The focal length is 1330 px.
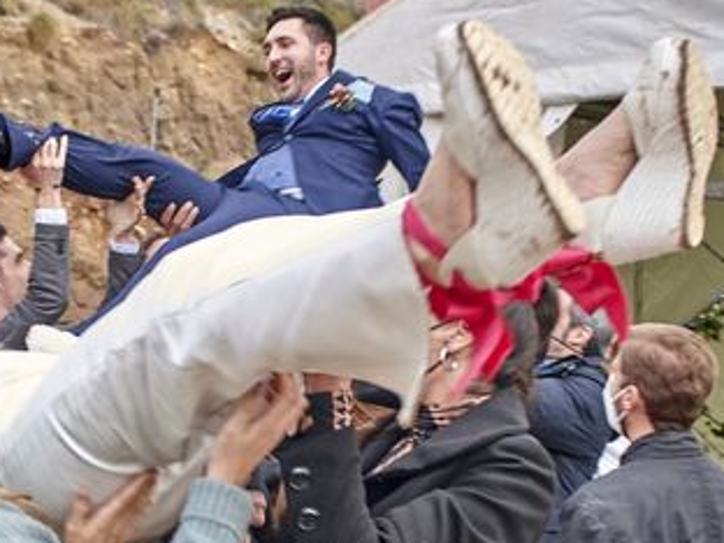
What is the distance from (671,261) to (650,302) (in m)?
0.29

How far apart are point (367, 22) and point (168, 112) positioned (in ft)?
47.4

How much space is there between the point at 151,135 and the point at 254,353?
59.6 feet

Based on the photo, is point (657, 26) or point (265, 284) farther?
point (657, 26)

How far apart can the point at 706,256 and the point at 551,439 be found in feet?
14.0

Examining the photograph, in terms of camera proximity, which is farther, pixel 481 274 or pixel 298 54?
pixel 298 54

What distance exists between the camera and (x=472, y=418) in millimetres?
2330

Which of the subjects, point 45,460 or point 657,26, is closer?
point 45,460

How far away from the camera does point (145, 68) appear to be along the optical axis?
19856 mm

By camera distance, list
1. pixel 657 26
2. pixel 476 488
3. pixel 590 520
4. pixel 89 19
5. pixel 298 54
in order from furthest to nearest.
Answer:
1. pixel 89 19
2. pixel 657 26
3. pixel 298 54
4. pixel 590 520
5. pixel 476 488

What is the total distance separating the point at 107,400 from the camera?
177 cm

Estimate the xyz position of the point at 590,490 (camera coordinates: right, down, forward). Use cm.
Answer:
(55, 52, 320)

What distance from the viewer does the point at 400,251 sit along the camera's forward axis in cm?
149

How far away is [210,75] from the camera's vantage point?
67.7 ft

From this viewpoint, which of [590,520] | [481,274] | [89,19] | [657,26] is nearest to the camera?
[481,274]

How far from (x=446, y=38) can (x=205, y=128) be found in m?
19.0

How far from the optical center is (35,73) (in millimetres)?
18624

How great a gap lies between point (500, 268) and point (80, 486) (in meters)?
0.72

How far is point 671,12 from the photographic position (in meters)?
4.84

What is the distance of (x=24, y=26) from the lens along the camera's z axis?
18959 mm

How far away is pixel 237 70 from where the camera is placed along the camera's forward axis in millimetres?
21043

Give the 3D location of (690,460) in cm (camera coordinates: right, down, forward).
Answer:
(79, 46, 327)

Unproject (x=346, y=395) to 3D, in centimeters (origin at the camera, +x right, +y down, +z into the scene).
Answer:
(-2, 19, 200)
